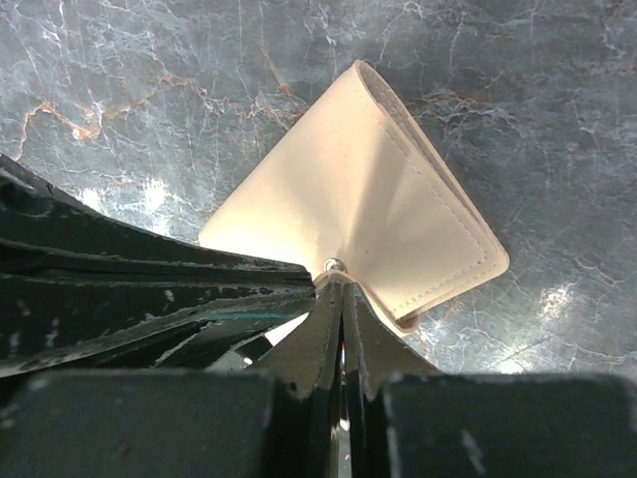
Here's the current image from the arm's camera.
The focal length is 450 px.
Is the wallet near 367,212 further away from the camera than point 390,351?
yes
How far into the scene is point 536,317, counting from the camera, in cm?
14.2 centimetres from the camera.
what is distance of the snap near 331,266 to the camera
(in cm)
15.5 centimetres from the camera.
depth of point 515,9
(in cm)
Depth: 11.3 centimetres.
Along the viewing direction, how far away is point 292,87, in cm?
It's 15.9 centimetres away.
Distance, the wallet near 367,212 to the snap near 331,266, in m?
Close to 0.024 metres.
